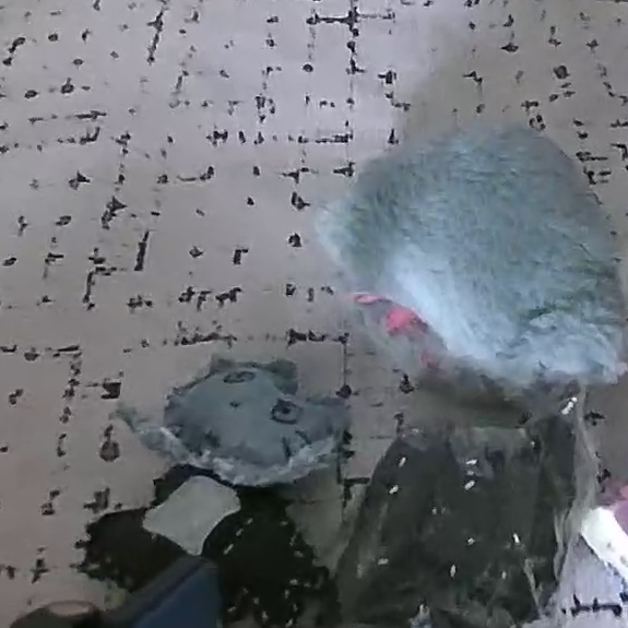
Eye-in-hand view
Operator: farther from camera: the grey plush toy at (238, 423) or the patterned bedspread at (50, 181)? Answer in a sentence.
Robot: When the grey plush toy at (238, 423) and the patterned bedspread at (50, 181) are compared by camera distance, the farther is the patterned bedspread.
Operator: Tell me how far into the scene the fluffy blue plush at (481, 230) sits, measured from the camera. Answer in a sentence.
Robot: The distance between the lens and the fluffy blue plush at (481, 230) is 22.4 cm.
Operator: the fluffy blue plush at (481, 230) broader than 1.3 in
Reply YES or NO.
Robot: YES
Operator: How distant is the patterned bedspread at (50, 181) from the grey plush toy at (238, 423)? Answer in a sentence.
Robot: The grey plush toy at (238, 423) and the patterned bedspread at (50, 181) sit about 16.8 cm from each other.
